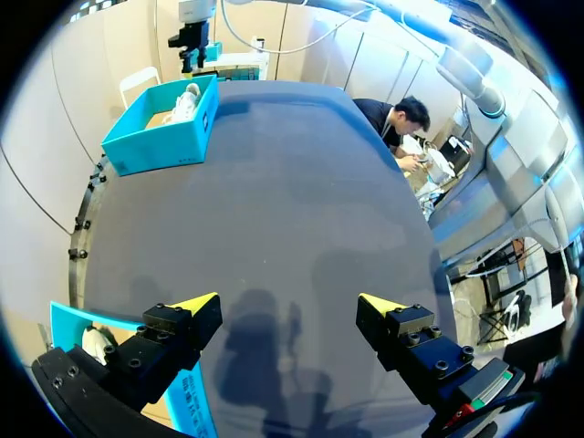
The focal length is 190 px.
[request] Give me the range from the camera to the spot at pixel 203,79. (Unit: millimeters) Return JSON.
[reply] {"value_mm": 521}
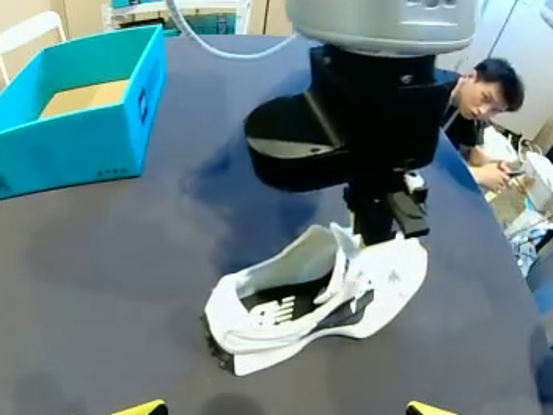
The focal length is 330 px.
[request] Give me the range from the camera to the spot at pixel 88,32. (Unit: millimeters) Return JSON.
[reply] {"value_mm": 1869}
